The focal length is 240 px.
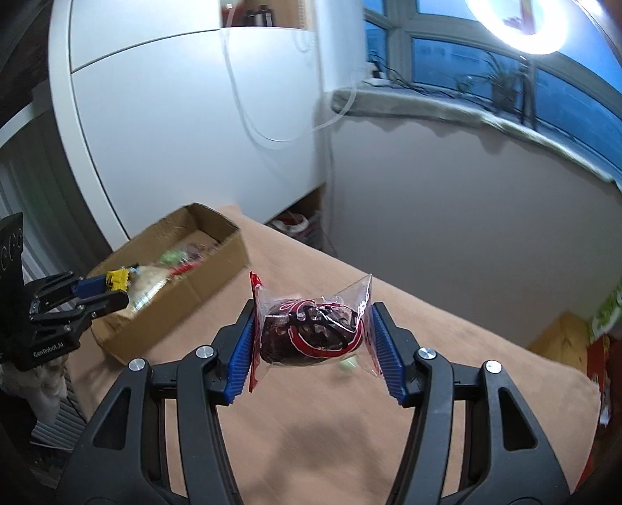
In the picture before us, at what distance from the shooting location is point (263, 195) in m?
0.618

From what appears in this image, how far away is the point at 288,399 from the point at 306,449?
5.6 centimetres

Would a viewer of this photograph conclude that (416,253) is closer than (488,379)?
No

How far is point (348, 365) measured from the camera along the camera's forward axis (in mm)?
223

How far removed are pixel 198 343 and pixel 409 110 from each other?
0.647 metres

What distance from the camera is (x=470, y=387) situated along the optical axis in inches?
2.27

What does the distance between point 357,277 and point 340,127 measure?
525mm

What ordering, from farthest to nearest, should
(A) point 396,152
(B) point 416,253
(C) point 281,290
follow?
(B) point 416,253 → (A) point 396,152 → (C) point 281,290

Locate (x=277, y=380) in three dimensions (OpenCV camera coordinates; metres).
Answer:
(-0.036, 0.140, 0.219)

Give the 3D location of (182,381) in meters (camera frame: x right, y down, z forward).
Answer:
(-0.041, 0.042, 0.058)

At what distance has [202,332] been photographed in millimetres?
265

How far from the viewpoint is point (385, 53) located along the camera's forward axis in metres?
0.912

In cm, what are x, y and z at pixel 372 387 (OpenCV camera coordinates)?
(6.0, 14.2, 20.6)

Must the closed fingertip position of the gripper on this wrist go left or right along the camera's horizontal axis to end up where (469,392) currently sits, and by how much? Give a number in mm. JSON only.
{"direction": "right", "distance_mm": 53}

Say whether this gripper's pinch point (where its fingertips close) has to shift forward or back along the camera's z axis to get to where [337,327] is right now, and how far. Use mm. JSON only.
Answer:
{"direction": "back", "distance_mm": 34}

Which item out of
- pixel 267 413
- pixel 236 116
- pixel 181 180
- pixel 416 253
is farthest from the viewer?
pixel 416 253

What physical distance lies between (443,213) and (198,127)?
64.4 cm

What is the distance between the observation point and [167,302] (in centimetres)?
24.5

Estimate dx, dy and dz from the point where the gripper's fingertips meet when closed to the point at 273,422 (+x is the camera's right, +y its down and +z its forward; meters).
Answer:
(-0.039, 0.135, 0.054)

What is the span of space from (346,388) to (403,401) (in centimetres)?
17.5

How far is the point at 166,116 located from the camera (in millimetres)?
329

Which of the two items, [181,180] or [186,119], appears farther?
[181,180]

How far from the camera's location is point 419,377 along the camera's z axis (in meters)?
0.066

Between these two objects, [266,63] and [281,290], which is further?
[266,63]

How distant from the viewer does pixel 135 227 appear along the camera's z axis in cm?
36.4

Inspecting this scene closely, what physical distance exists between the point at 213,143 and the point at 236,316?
358 mm

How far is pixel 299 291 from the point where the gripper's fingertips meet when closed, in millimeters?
180
